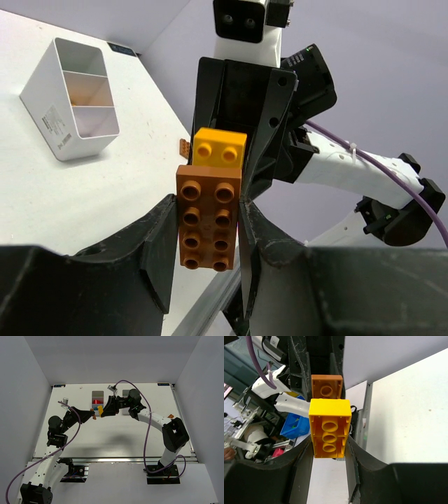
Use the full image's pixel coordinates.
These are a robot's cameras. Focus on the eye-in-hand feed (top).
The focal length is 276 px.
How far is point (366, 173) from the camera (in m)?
0.378
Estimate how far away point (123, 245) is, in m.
0.079
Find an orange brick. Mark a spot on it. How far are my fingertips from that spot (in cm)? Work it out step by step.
Where the fingertips would meet: at (208, 201), depth ~ 14.9 cm
Orange brick: at (221, 144), depth ~ 15.7 cm
Ahead = object depth - fingertip depth = 15.7 - 14.9 = 0.8 cm
Right of the fingertips ~ 0.7 cm
Down from the fingertips ~ -3.1 cm
Distance = sqrt(ahead**2 + right**2 + down**2) = sqrt(0.8**2 + 0.7**2 + (-3.1)**2) = 3.3 cm
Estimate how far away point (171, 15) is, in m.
0.868
